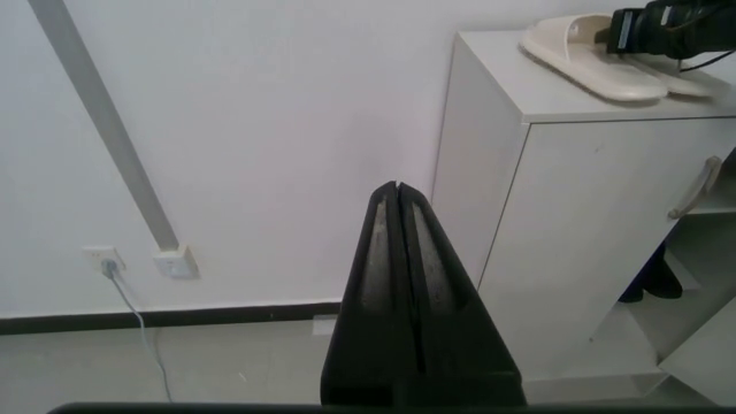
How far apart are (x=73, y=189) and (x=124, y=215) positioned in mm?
89

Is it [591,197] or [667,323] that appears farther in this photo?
[667,323]

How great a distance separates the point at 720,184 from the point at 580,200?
14.24 inches

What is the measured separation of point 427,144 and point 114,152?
498mm

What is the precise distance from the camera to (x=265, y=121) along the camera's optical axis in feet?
1.930

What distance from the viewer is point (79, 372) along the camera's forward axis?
33.57 inches

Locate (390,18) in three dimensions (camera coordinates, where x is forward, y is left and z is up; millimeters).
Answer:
(509, -31, 260)

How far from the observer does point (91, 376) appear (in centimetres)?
84.6

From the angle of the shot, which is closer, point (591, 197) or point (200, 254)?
point (591, 197)

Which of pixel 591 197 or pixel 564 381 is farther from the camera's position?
pixel 564 381

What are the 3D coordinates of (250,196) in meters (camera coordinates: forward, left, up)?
(0.682, 0.212, 0.028)

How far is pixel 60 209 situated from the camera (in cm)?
67.4

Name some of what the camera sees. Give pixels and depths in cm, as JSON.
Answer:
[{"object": "cabinet", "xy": [575, 219], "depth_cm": 41.6}]

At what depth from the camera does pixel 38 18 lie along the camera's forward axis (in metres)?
0.464

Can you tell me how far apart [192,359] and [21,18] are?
28.10 inches

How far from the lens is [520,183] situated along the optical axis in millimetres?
368

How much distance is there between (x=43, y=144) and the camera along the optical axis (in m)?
0.589

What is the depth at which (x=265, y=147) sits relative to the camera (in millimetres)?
619
